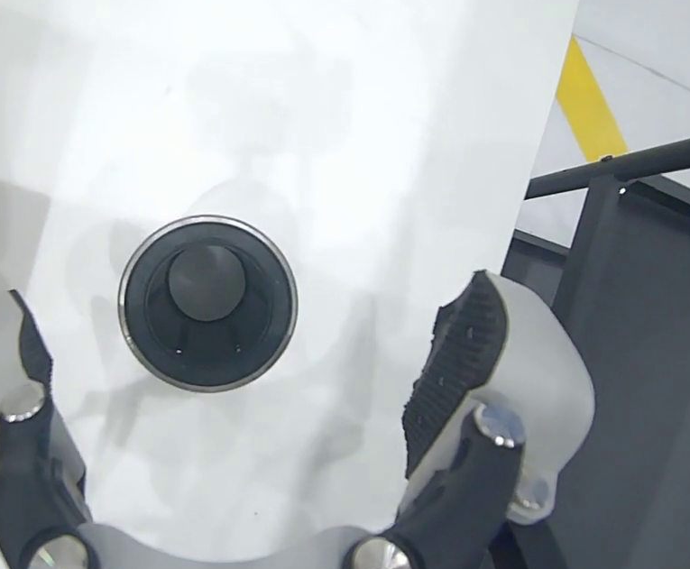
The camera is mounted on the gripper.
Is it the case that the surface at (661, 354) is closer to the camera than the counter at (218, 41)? Nope.
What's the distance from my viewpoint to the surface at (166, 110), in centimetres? Looks like 16.7cm.
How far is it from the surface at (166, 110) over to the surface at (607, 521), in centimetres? Around 60.7cm, point to point.
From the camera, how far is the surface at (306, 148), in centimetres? It's about 18.5cm away.
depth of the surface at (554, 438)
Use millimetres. The depth is 85mm.
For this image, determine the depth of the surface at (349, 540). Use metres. Somewhere near 0.064m.
